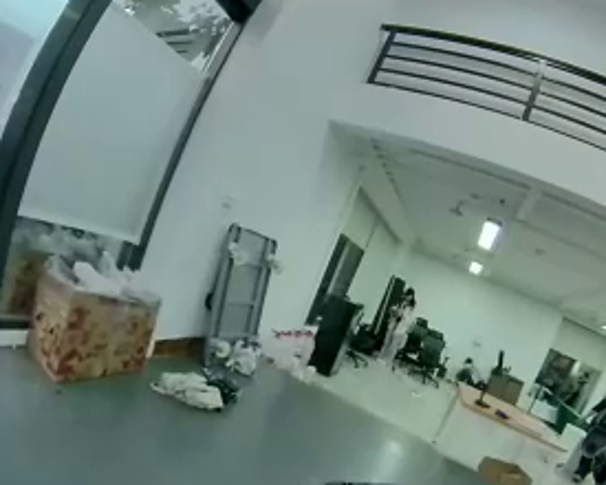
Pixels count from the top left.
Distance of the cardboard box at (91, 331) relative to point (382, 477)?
6.2 feet.
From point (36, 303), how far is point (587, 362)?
30.8 feet.
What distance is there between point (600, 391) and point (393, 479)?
25.0 feet.
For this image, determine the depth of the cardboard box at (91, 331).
5.3 feet.
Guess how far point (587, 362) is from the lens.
19.1 feet.
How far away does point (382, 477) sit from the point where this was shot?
5.5 feet.
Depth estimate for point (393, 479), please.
5.6 feet.
